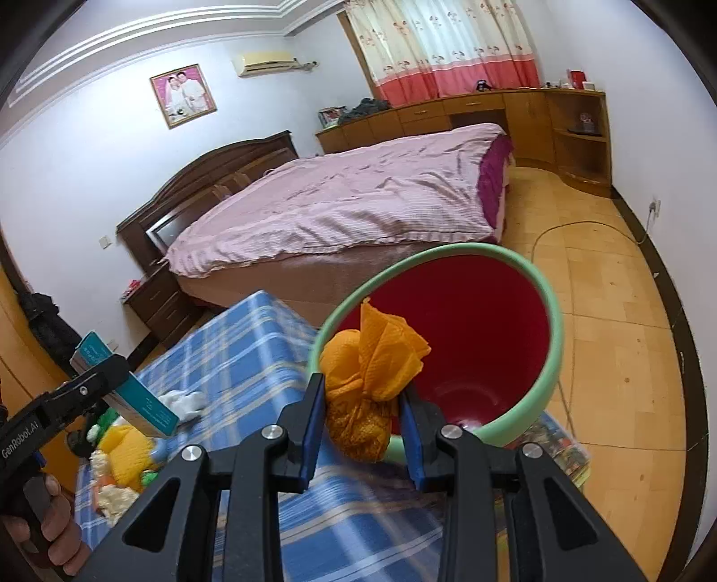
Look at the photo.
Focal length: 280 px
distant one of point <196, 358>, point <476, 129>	Point <476, 129>
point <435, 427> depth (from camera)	8 cm
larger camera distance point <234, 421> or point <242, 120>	Point <242, 120>
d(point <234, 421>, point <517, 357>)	35 cm
